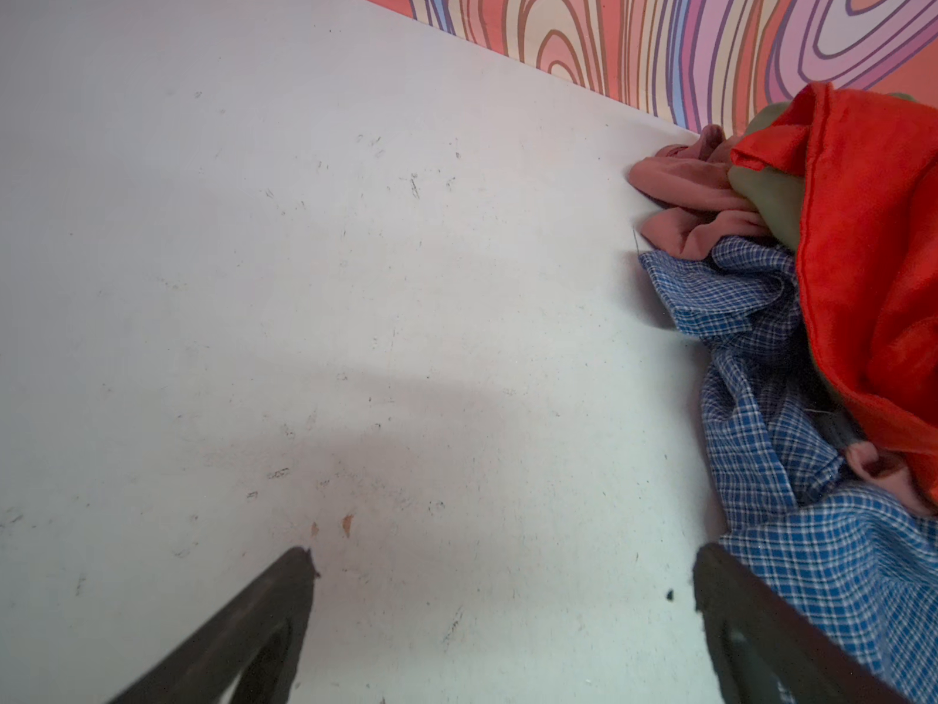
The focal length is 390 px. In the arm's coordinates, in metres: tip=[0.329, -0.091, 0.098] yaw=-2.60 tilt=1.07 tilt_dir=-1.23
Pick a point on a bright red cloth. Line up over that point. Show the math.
Bright red cloth: pixel (930, 221)
Going straight down, the gripper lands at: (425, 593)
Offset right in the picture ≈ 0.229 m
Offset up in the picture ≈ 0.156 m
Picture right, in the arm's axes = (cos(yaw), sin(yaw)) = (cos(-2.60), sin(-2.60)) = (-0.857, -0.516)
Picture up, in the arm's axes = (-sin(yaw), cos(yaw)) = (0.516, -0.857)
Move = offset right × picture right + offset up × picture up = 0.229 × (-0.857, -0.516) + 0.156 × (0.516, -0.857) = (-0.116, -0.252) m
Goal = tip + move = (0.329, -0.091) + (-0.116, -0.252) = (0.213, -0.343) m
Length of the move = √((-0.116)² + (-0.252)²) = 0.277 m
Already lined up (within 0.02 m)? 0.277 ≥ 0.02, so no
